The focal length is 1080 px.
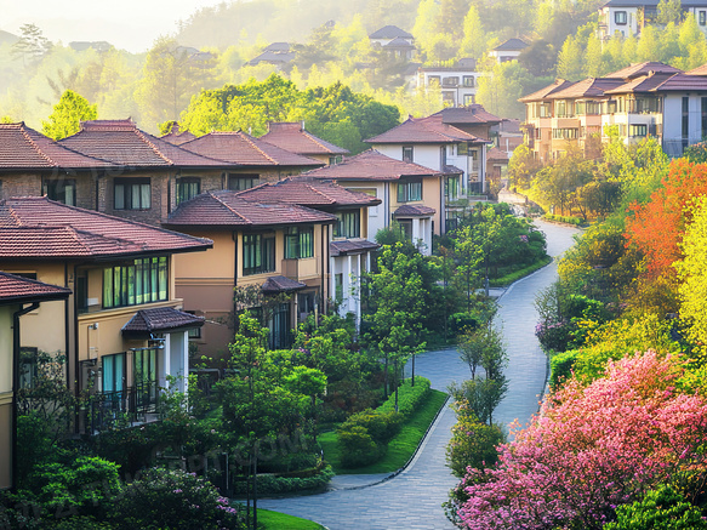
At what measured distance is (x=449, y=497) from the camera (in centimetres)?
3019

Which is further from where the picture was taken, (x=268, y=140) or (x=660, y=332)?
(x=268, y=140)

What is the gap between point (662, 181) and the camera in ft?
181

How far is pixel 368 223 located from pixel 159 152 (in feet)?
60.9

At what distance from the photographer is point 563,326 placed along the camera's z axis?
4861 centimetres

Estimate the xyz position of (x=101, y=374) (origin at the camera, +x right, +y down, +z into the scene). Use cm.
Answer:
(-723, 313, 3110)

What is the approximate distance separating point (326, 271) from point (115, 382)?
56.3 feet

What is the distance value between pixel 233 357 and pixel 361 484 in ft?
18.5

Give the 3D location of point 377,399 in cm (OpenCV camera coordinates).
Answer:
(94, 519, 4174)

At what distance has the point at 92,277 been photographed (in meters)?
31.2

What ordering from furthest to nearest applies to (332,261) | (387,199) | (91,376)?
(387,199) > (332,261) > (91,376)

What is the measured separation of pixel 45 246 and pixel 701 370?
1815cm

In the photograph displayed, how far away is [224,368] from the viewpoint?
39402 mm

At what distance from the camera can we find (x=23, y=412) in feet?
87.2

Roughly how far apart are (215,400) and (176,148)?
1742cm

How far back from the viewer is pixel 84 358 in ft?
101

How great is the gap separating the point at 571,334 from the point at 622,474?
71.9 feet

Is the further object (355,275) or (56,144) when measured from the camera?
(355,275)

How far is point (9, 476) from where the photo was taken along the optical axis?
2486 cm

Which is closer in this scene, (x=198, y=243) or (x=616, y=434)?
(x=616, y=434)

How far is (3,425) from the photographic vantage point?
979 inches

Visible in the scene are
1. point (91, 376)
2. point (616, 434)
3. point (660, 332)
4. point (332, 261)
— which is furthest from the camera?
point (332, 261)

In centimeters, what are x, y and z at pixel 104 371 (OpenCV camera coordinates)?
(-720, 309, 3143)
